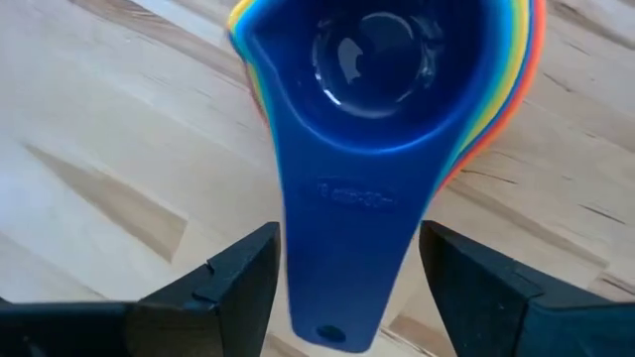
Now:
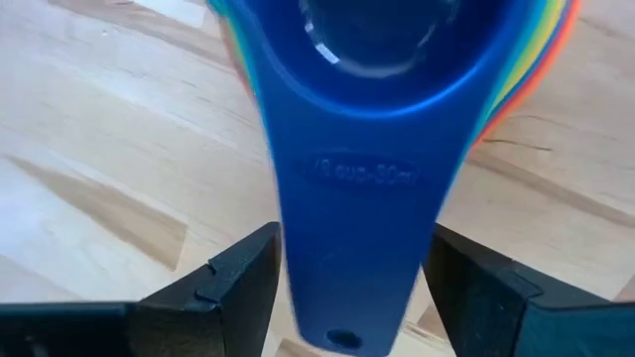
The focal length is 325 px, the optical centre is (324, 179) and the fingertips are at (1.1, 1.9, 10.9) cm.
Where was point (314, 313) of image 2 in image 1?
[307, 309]
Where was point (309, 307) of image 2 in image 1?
[302, 304]
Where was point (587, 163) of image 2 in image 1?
[544, 196]
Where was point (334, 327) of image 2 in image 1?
[324, 323]
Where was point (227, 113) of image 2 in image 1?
[237, 124]
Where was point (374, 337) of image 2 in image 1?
[357, 332]
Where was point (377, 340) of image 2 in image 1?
[359, 335]
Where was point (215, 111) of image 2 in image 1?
[226, 121]
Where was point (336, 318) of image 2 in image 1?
[326, 314]
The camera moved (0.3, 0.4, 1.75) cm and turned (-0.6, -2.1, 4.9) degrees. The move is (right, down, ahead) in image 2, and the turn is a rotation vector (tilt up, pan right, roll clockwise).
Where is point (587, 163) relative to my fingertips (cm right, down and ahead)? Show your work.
Same point in image 1: (544, 196)
Lens distortion: small
Without the rotation = (544, 196) rotated by (0.6, 2.1, -4.9) degrees = (562, 173)
Disparity in x = 562 - 587 = -25 px
Pixels from centre = 562 - 324 = 238 px
Depth = (focal length · move right - pixels from centre · move ahead) / disparity = (325 · 0.3 - 238 · 1.75) / (-25) = (97.5 - 416.5) / (-25) = -319 / (-25) = 12.8 cm
Right of the camera = (x - centre x) · depth / focal length = (587 - 324) · 12.8 / 325 = 10.4 cm
Down from the camera = (y - centre y) · depth / focal length = (163 - 179) · 12.8 / 325 = -0.6 cm
From the fingertips = (right, down, depth) - fingertips = (10.4, -0.6, 12.8) - (1.1, 1.9, 10.9) = (9.3, -2.5, 1.9) cm
Would closing now pinch that exact spot? no
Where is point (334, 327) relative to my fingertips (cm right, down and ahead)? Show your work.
Same point in image 1: (324, 323)
Lens distortion: small, but the shift is too small to rely on once the turn is undone
Estimated depth ≈ 10.2 cm
Right of the camera = (x - centre x) · depth / focal length = (334 - 324) · 10.2 / 325 = 0.3 cm
Down from the camera = (y - centre y) · depth / focal length = (327 - 179) · 10.2 / 325 = 4.6 cm
From the fingertips = (right, down, depth) - fingertips = (0.3, 4.6, 10.2) - (1.1, 1.9, 10.9) = (-0.8, 2.7, -0.7) cm
Would closing now pinch that exact spot? no
